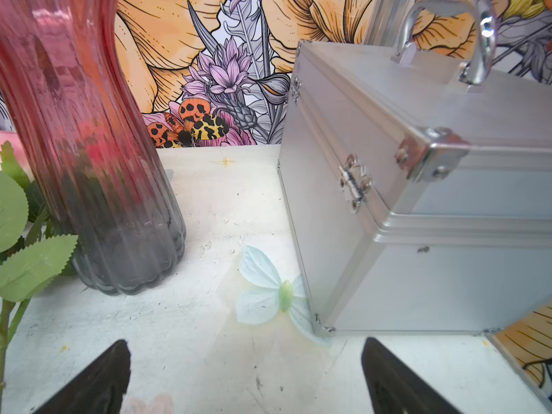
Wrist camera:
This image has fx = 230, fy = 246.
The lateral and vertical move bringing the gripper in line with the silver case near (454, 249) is 11.1 centimeters right and 1.8 centimeters up.
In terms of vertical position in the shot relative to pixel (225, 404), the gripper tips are further up.
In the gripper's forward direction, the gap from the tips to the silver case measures 4.2 centimeters.
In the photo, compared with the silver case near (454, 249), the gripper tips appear lower.
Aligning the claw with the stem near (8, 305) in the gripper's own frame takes 17.6 centimeters left and 4.3 centimeters down.
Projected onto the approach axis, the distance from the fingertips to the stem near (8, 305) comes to 6.2 centimeters.
